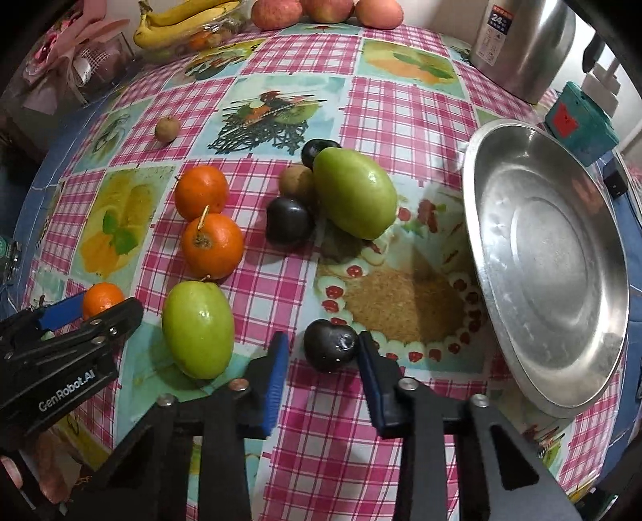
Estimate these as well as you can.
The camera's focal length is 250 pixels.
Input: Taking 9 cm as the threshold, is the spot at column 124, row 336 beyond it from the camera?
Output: yes
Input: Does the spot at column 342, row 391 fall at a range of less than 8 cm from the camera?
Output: no
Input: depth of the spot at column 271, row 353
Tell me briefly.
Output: About 10.1 cm.
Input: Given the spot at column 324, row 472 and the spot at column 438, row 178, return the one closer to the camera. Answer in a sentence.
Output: Pretty sure it's the spot at column 324, row 472.
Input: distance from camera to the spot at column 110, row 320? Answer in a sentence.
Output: It's about 10.2 cm away.
